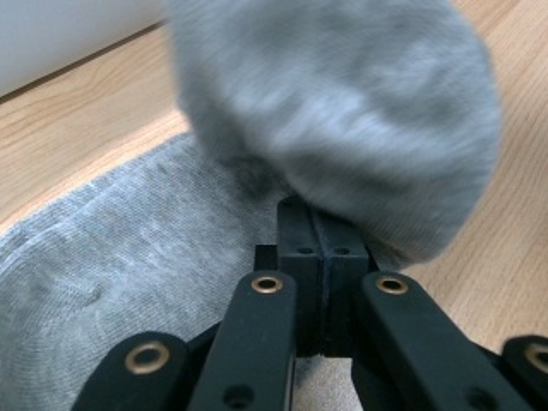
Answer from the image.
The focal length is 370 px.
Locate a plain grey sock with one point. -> (165, 257)
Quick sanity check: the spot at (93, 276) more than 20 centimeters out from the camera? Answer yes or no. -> no
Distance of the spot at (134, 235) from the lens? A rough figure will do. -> 10 centimeters, roughly.
